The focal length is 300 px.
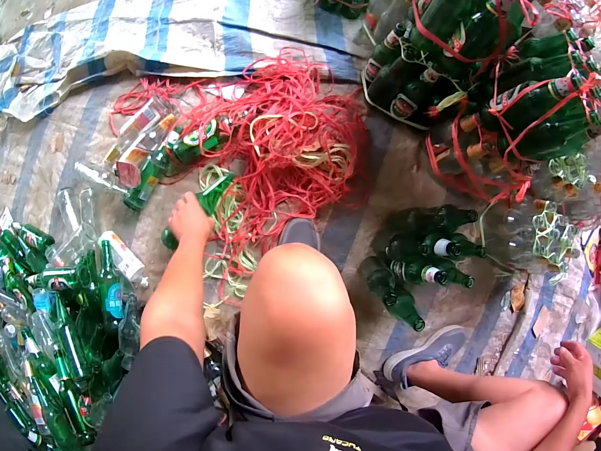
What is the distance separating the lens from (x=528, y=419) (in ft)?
1.08

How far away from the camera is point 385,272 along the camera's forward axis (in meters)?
0.62

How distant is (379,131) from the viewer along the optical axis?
29.63 inches

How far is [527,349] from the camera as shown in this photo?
76.0 centimetres

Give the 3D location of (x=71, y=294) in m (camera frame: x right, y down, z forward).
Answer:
(-0.714, 0.207, 0.702)

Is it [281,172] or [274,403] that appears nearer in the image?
[274,403]

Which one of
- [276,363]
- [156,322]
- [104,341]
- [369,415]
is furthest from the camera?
[104,341]

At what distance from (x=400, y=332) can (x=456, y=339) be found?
17.7 centimetres

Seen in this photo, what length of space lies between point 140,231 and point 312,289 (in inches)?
28.08

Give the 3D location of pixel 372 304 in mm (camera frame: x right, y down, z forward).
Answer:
(202, 219, 793)

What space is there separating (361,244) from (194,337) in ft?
1.72

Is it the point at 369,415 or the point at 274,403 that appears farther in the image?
the point at 369,415

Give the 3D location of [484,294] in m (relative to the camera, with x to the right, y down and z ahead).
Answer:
(0.569, 0.209, 0.774)

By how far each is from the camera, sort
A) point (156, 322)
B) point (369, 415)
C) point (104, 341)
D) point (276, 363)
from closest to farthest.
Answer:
point (276, 363) → point (369, 415) → point (156, 322) → point (104, 341)

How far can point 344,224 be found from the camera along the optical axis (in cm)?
78.8

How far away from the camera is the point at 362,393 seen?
0.37 m

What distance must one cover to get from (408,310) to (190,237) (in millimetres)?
488

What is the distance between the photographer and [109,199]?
76.1 cm

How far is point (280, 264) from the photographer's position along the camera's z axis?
0.27 metres

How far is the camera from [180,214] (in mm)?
637

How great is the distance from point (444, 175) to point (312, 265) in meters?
0.60

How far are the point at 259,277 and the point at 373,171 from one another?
1.891 ft

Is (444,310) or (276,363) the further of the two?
(444,310)
